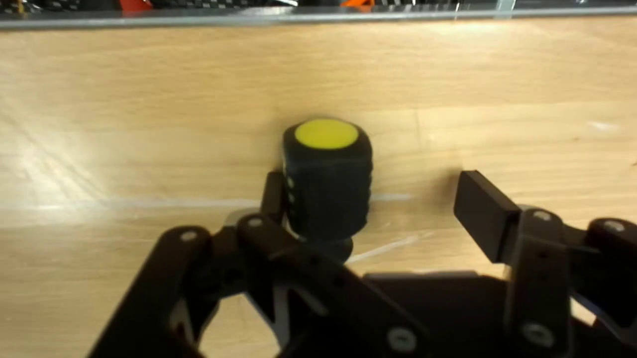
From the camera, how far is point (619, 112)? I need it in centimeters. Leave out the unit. 16.3
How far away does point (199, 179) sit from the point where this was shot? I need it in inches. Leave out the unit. 6.4
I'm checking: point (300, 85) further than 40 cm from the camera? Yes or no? no
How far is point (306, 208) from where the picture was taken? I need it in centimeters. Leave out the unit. 14.3
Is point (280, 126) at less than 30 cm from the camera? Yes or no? yes
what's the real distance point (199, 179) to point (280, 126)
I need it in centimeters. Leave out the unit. 4.4
